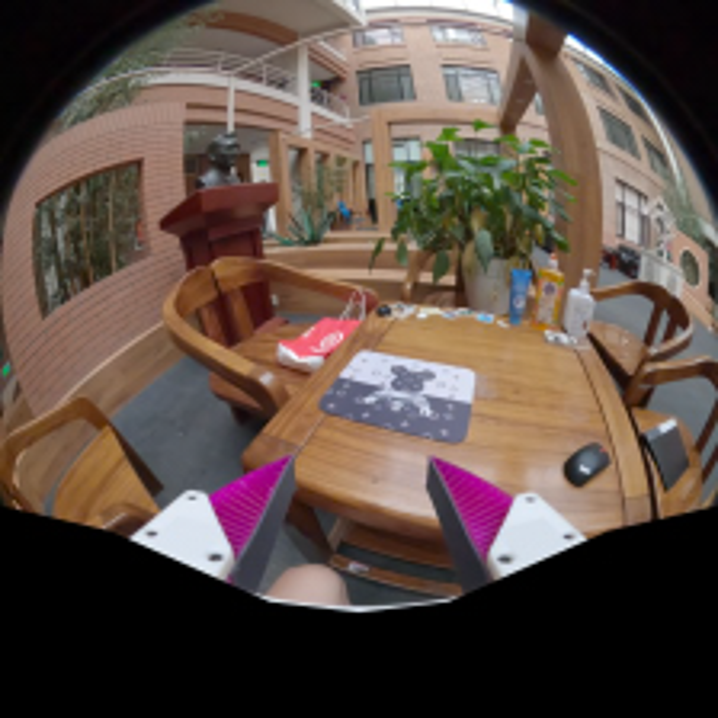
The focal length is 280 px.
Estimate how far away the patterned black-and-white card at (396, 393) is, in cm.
51.5
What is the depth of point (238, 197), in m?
1.272
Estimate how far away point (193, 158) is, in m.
3.474
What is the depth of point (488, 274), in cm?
105.1
